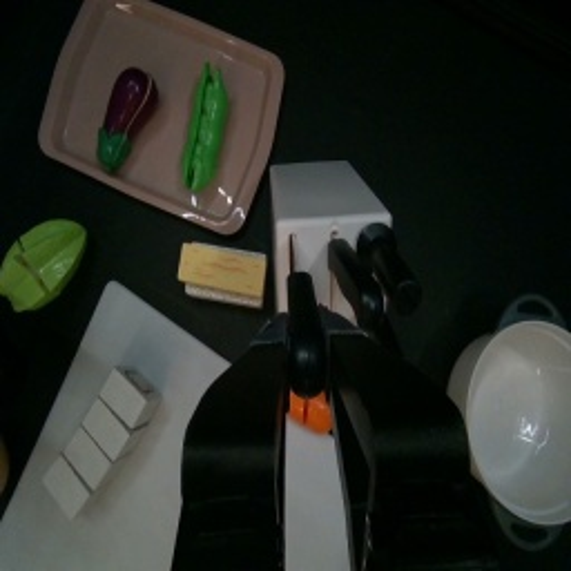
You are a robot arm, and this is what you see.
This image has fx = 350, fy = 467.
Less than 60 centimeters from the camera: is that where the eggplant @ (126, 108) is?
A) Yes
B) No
A)

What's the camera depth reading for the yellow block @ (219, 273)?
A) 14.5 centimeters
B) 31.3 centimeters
B)

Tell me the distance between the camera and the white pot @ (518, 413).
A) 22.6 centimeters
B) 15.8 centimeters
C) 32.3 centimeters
C)

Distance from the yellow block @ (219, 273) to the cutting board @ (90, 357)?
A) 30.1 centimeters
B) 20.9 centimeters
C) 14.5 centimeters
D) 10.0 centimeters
C)

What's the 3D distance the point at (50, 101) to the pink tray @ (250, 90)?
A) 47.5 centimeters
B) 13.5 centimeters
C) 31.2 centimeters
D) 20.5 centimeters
D)

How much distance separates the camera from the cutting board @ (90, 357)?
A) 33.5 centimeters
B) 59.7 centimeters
A)

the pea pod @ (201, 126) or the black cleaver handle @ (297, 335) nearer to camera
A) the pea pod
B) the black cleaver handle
B)

